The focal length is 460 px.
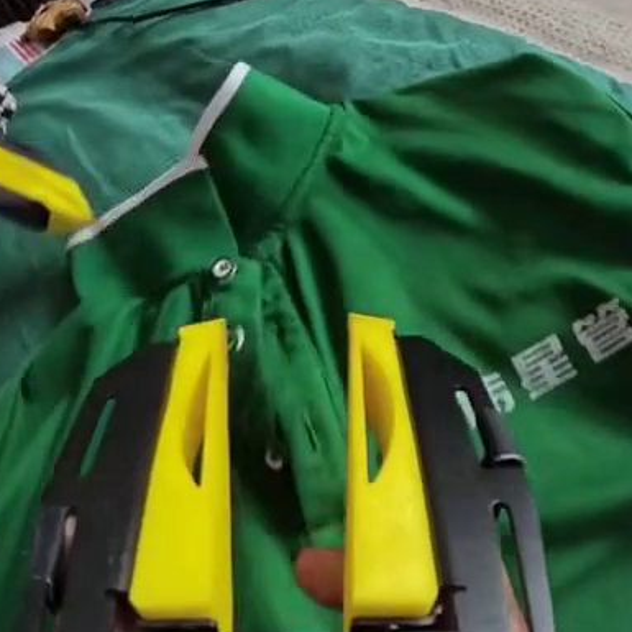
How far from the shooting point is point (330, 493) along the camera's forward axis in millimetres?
208

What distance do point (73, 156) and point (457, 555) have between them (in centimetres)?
54.1

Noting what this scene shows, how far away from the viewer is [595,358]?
0.213 meters

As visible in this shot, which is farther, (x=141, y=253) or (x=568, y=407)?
(x=141, y=253)

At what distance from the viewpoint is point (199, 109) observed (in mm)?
446

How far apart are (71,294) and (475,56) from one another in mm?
394

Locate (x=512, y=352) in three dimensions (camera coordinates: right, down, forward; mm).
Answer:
(102, 18, 228)

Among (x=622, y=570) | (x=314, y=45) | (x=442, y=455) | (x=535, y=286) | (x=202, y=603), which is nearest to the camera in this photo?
(x=202, y=603)

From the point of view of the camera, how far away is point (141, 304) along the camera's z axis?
0.299 m

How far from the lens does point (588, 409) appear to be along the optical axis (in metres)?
0.205

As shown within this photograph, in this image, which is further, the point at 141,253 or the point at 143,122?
the point at 143,122

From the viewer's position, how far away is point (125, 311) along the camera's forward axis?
29.6cm

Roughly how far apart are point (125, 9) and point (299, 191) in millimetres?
598

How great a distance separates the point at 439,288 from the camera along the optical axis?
252mm

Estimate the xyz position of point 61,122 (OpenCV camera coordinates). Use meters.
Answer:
(-0.325, -0.253, 0.514)

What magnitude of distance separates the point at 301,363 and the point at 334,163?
138mm

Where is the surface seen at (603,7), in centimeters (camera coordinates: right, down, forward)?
(32.4, -34.6, 39.6)

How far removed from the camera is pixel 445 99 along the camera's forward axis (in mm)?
310

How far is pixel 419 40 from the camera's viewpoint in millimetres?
381

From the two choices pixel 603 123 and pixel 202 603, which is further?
pixel 603 123

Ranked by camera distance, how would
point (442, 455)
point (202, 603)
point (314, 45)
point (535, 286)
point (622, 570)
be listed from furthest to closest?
point (314, 45)
point (535, 286)
point (622, 570)
point (442, 455)
point (202, 603)

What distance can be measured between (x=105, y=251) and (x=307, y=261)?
15.5cm

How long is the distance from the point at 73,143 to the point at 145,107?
0.096m
